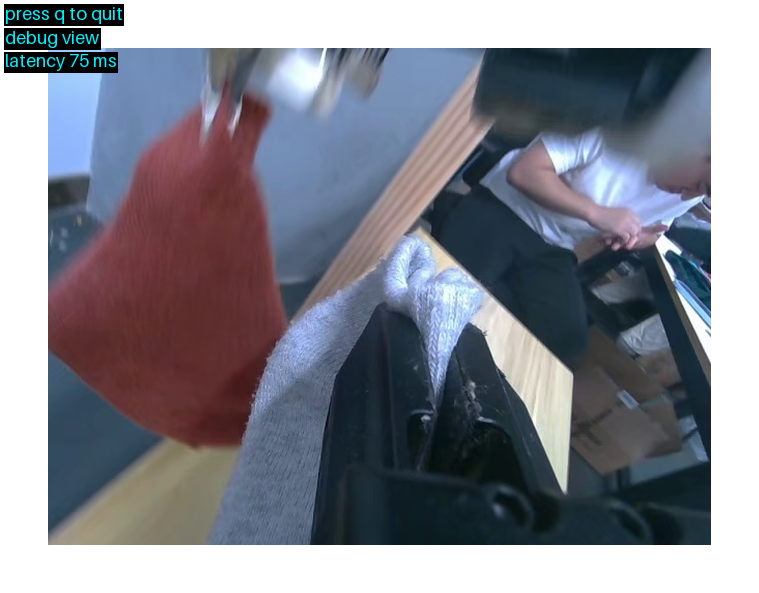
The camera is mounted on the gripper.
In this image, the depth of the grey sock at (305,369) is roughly 10.0 cm.
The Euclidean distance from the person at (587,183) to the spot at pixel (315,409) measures 110.1 cm.
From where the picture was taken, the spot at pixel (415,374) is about 6.4 cm away.
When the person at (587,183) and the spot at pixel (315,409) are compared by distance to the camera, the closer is the spot at pixel (315,409).
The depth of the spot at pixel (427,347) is 7.0 cm.
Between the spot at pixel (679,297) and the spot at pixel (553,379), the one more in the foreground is the spot at pixel (553,379).
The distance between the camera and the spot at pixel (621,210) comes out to 98.8 cm.
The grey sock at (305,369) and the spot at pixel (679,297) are 113.4 cm apart.
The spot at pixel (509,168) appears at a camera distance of 102.2 cm.
